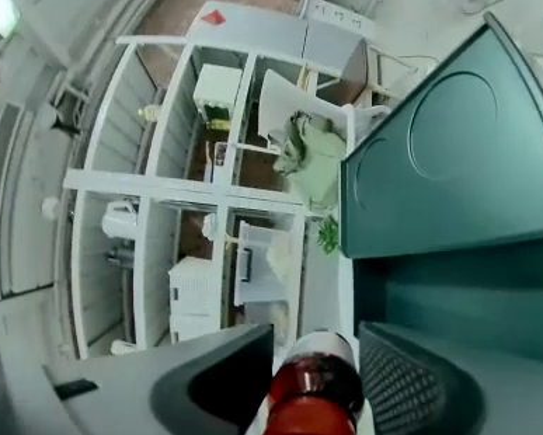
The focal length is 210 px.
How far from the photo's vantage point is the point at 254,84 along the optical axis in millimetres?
1513

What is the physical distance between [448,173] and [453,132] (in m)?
0.03

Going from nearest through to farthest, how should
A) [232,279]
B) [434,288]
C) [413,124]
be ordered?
[413,124] → [434,288] → [232,279]

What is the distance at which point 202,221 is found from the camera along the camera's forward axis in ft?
5.76

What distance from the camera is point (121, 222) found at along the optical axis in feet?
3.72

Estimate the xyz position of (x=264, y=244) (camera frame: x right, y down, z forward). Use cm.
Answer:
(-3.8, 14.2, 110.1)

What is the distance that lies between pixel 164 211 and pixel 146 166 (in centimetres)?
64.2

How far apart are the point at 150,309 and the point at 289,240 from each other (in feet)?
3.04

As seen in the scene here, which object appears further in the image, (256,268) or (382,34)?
(382,34)

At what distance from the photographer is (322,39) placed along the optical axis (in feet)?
4.41

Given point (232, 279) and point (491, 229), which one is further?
point (232, 279)

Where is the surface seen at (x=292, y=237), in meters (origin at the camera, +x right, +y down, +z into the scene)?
(0.114, 0.113, 1.163)

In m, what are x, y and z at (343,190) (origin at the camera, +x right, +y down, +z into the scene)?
(0.098, -0.039, 0.279)

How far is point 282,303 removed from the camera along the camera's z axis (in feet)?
3.72

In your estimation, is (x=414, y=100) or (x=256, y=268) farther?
(x=256, y=268)

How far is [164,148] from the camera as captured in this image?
3.953 ft

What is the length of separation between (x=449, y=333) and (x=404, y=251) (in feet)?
0.35

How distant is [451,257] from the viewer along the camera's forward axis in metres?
0.16

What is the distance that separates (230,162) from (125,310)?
59.69 inches

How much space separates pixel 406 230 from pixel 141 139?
2.07m

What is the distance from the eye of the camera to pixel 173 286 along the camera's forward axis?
42.58 inches

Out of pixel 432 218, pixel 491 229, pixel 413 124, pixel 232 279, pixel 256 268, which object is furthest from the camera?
pixel 232 279

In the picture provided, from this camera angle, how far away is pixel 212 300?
3.580 ft
